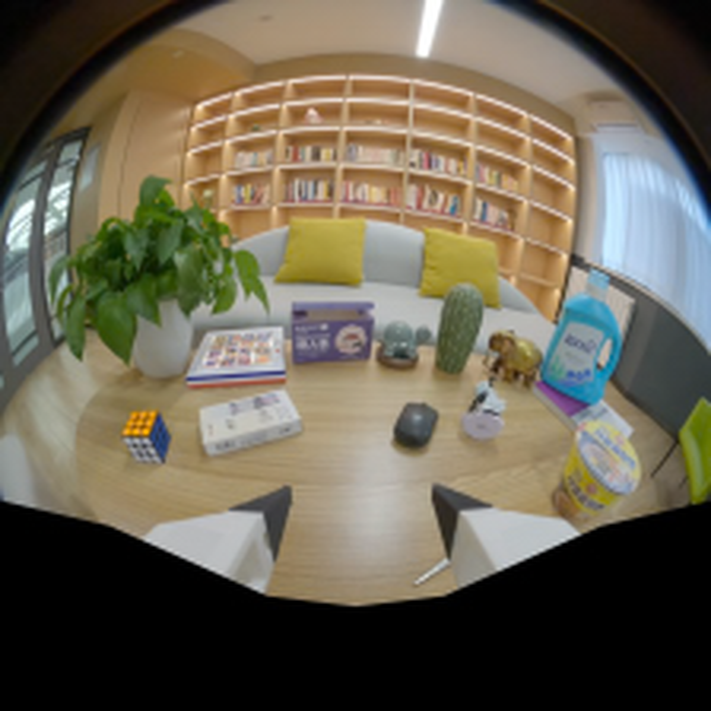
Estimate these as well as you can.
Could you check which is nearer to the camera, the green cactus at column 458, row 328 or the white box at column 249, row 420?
the white box
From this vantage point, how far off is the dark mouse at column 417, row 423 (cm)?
37.6 centimeters
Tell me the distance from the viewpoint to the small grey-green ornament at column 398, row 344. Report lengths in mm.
543 millimeters
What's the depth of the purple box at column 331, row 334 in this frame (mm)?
536 millimeters
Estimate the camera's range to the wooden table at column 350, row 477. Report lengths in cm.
32.6 centimeters
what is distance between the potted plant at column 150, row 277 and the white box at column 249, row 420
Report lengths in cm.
26.6 centimeters
